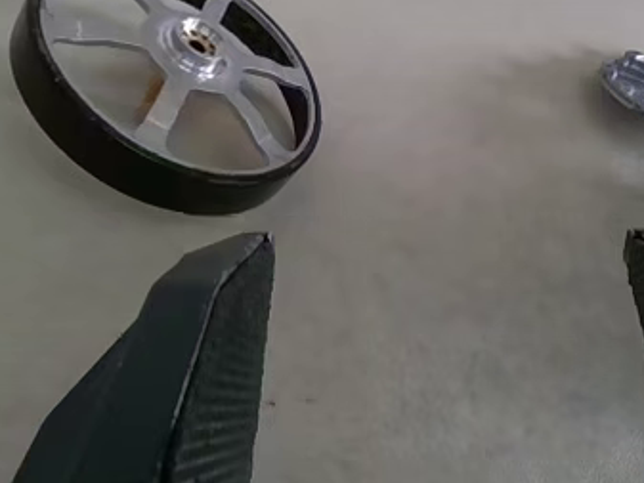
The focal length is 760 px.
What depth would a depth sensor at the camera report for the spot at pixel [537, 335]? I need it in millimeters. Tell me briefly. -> Roughly 208 millimeters from the viewpoint.
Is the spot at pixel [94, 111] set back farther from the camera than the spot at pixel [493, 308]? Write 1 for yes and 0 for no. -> 0
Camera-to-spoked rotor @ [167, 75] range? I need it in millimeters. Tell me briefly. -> 198 millimeters, roughly.
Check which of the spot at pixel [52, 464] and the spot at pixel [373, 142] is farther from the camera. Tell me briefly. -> The spot at pixel [373, 142] sits farther back.
